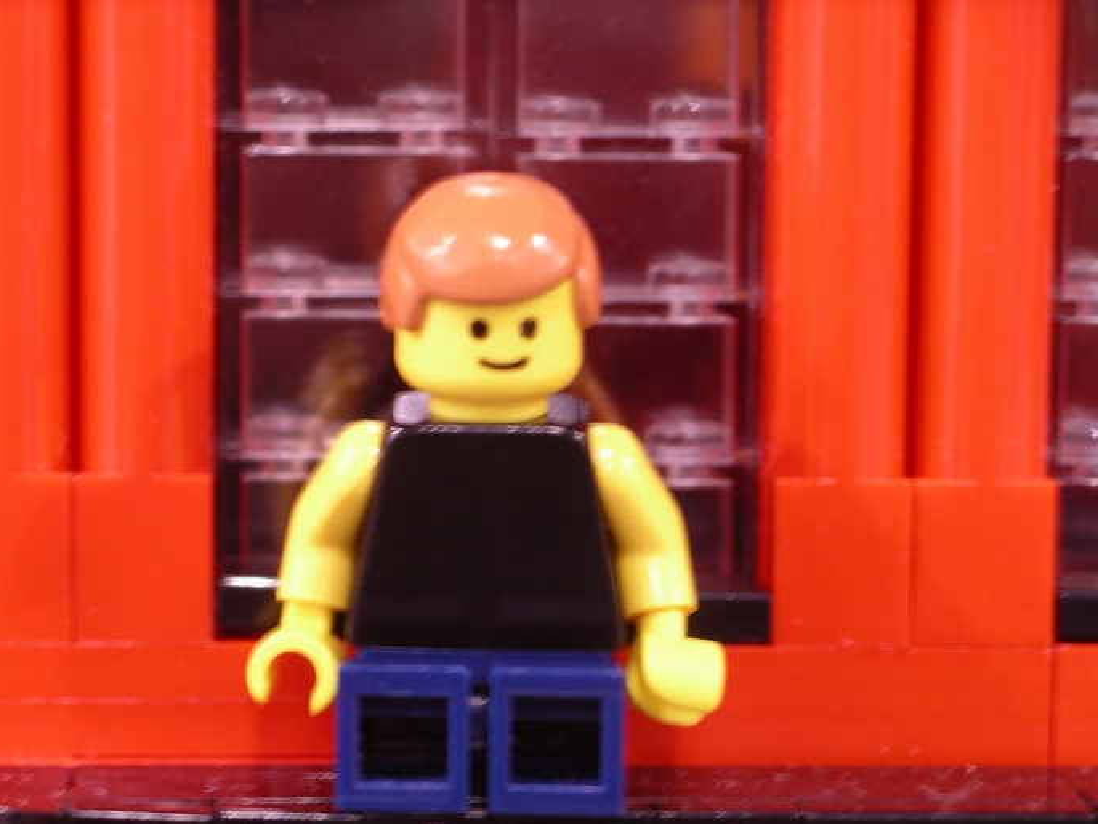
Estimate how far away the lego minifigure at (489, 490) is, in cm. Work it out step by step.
Edge pixels: (493, 170), (493, 813)
True size ≈ 3.6 cm
Size in pixels = 813 − 170 = 643 px
Focal length ≈ 4950 px
Depth = focal length × true size / size in pixels = 4950 × 3.6 / 643 = 27.7 cm
